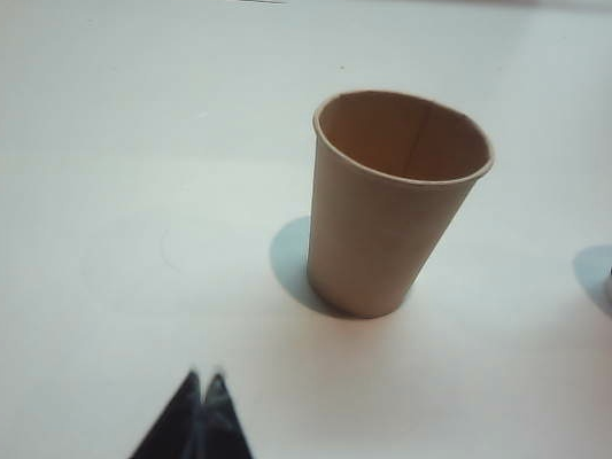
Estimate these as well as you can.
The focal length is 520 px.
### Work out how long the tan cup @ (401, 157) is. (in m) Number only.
0.106

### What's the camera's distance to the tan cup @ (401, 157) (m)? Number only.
0.261

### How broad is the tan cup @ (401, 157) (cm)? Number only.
6.2

